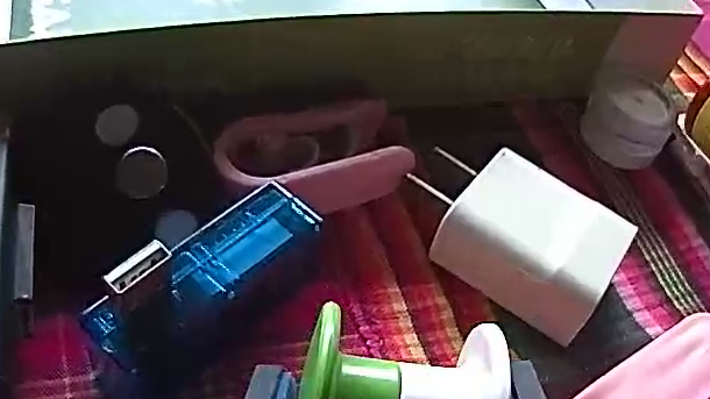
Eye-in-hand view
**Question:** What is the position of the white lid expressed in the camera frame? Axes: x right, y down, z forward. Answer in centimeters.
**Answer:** (7.1, -2.3, 20.2)

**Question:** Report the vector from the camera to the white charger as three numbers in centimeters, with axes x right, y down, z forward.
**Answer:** (3.3, 1.0, 15.8)

